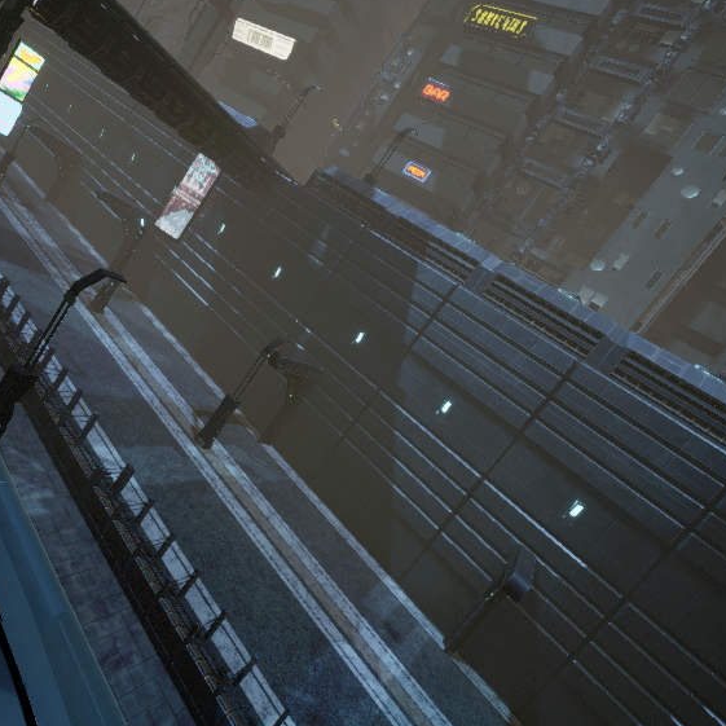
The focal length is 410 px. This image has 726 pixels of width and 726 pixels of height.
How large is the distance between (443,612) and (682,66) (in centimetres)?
3673

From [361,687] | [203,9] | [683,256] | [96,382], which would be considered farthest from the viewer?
[203,9]

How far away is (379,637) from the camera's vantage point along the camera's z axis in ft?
46.4

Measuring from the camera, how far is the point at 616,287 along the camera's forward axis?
27329 mm

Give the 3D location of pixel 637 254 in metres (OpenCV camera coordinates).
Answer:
(17.88, -7.09, 27.15)

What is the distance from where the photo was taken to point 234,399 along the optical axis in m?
17.0

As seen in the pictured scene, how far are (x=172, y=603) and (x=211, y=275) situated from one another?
65.6 feet

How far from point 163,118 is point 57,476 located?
54.3ft

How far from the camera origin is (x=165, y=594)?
9.43 m

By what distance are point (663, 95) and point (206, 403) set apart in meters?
35.3

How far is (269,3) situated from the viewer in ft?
148

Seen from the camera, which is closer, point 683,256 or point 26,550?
point 26,550

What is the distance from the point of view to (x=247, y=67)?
4463 cm

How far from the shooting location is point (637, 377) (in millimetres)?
15629

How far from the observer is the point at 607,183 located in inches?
1221

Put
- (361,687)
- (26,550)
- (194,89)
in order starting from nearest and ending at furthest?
(26,550)
(361,687)
(194,89)

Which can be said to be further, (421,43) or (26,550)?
(421,43)

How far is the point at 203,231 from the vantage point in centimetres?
2652

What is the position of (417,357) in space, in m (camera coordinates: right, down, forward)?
(2.50, -0.24, 19.11)

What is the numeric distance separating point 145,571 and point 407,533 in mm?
11118

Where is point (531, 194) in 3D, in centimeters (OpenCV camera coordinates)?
(1240, -1242, 3066)

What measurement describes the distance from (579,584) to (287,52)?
50031mm

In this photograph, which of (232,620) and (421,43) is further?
(421,43)
